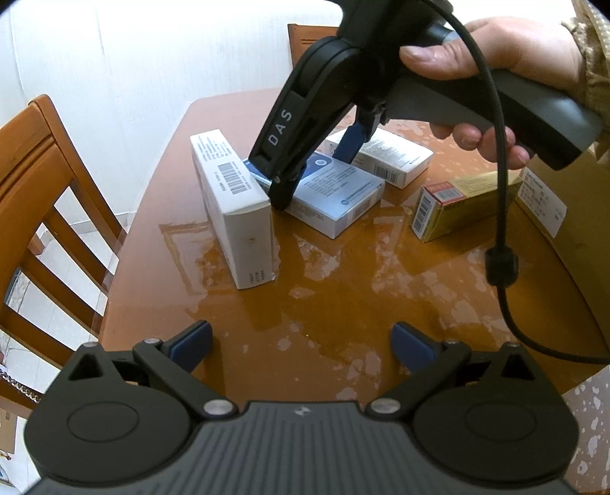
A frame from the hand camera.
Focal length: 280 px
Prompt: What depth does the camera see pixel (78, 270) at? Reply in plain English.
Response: From the lens, pixel (78, 270) is about 113.1cm away.

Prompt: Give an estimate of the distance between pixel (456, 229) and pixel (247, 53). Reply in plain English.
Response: The real-world distance between pixel (456, 229) and pixel (247, 53) is approximately 101.2cm.

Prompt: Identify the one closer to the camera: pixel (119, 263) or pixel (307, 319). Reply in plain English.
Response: Of pixel (119, 263) and pixel (307, 319), the shallower in depth is pixel (307, 319).

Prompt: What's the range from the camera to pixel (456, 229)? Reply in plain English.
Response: The range from the camera to pixel (456, 229) is 20.6cm.

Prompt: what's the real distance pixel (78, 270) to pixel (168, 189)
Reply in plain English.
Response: In the real scene, pixel (78, 270) and pixel (168, 189) are separated by 134.9cm, point to point.

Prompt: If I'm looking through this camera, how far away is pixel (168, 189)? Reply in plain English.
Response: Along the camera's viewing axis, pixel (168, 189) is 25.3cm out.

